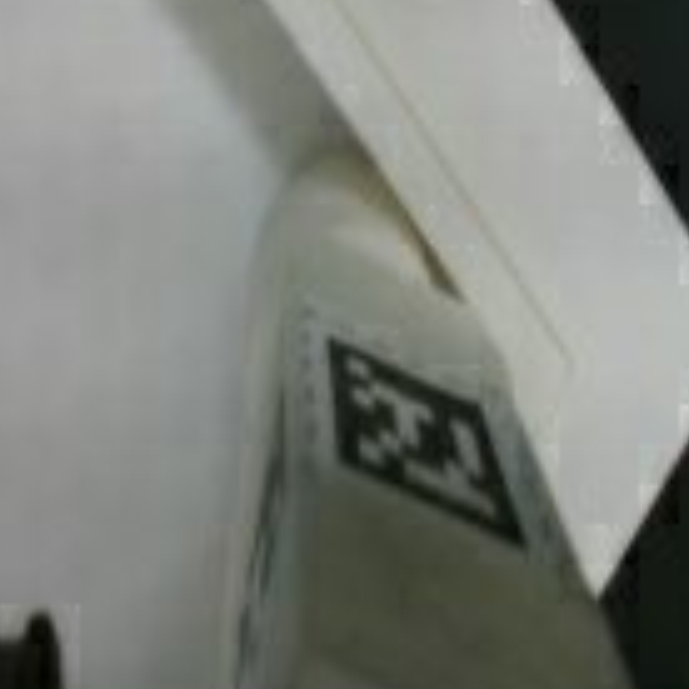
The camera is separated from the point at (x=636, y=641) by 7 in.
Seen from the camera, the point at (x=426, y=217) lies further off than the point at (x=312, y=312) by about 1 in.
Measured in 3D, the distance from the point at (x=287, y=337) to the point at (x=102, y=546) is 3 in.
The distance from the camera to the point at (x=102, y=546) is 6 in.
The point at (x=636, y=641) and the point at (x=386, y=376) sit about 4 in from each other.
